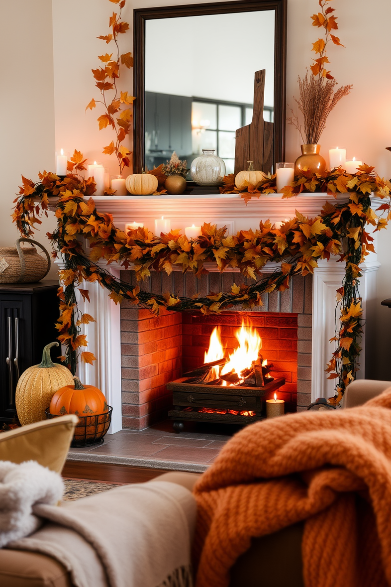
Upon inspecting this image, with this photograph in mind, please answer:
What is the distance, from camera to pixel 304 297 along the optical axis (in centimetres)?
349

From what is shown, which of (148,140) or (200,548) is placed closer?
(200,548)

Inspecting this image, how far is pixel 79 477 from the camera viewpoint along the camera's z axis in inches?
123

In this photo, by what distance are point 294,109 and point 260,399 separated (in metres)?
1.48

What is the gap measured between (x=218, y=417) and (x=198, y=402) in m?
0.13

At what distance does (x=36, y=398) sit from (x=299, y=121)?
1.91m

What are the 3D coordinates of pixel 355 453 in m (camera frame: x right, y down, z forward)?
(0.25, 0.25, 1.09)

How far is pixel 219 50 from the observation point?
143 inches

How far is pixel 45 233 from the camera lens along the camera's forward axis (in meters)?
4.43

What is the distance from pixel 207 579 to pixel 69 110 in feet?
10.6

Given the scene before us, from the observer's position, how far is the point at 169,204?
3.55m

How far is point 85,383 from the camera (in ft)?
12.5

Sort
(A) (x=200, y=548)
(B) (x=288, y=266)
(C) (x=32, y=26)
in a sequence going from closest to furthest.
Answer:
(A) (x=200, y=548) < (B) (x=288, y=266) < (C) (x=32, y=26)

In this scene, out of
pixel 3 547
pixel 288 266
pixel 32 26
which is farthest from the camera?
pixel 32 26

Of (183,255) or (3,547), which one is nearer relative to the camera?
(3,547)

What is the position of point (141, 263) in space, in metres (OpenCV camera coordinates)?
(-0.27, -0.15, 3.50)

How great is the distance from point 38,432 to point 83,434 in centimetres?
243

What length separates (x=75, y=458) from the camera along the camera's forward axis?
3.40 m

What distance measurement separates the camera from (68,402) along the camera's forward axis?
11.2 feet

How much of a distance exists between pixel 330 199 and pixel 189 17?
1264mm

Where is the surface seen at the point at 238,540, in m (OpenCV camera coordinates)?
(0.07, 0.40, 1.13)

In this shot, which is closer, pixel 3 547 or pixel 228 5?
pixel 3 547

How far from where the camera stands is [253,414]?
3654 millimetres
